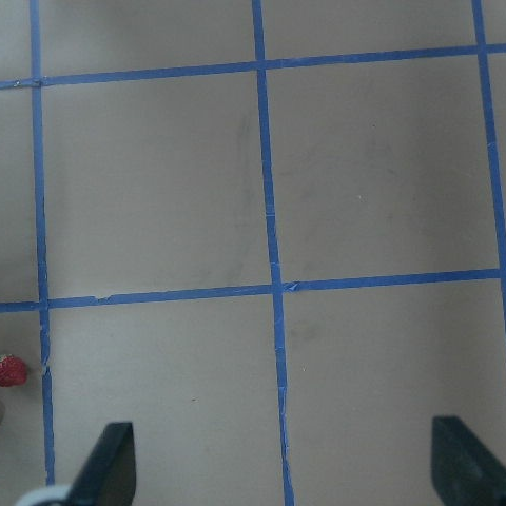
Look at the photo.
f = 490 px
Say how far the tool tip is from the red strawberry near (7, 368).
Answer: 405 mm
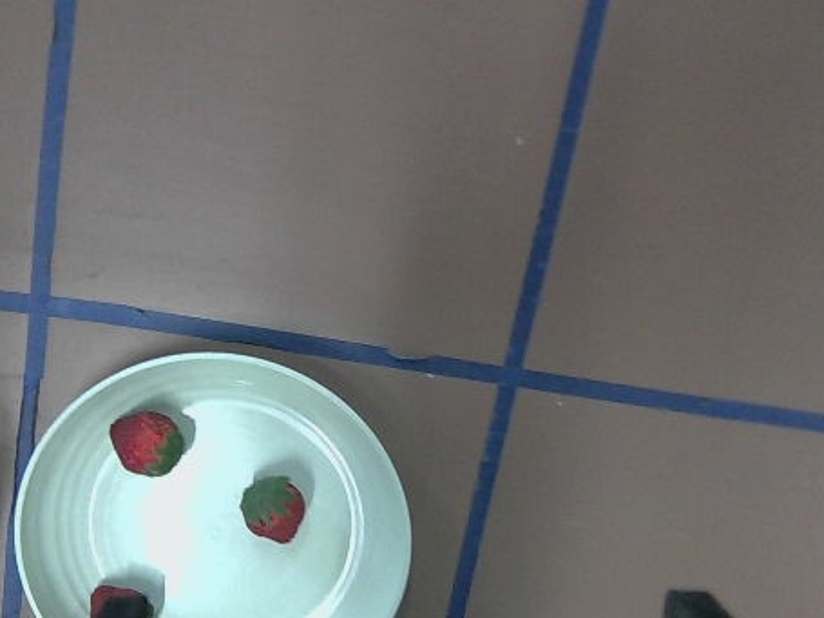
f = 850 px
Say how far the tool tip is from the red strawberry near (270, 501).
Answer: 268 mm
